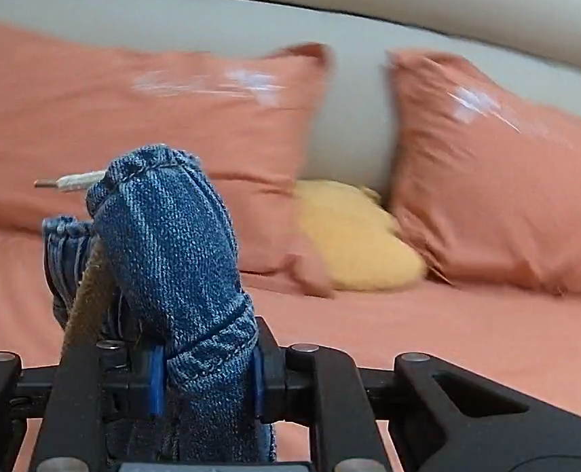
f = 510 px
How far is the jeans at column 174, row 252 from where the picture was taken (mm)?
117 millimetres
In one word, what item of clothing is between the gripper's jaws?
Jeans
Tell me the distance from the viewpoint to the surface at column 277, row 49. [mm]
901 millimetres
Not the pixel distance, the real one: how far is the yellow cushion at column 353, row 245 from the surface at column 193, row 89 (mm)?
350 millimetres
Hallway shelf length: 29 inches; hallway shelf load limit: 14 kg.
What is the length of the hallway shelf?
29 inches
the surface at column 229, row 381 or the yellow cushion at column 353, row 245 nearer to camera
the surface at column 229, row 381
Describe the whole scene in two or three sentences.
A black gripper holds a bunched piece of blue denim in the foreground, with a brown strap-like strip and a white cord with a brownish tip beside it. Behind it is an orange-covered surface with two orange pillows marked with pale patterns and a smaller yellow cushion between them. A plain, pale padded surface runs along the back.
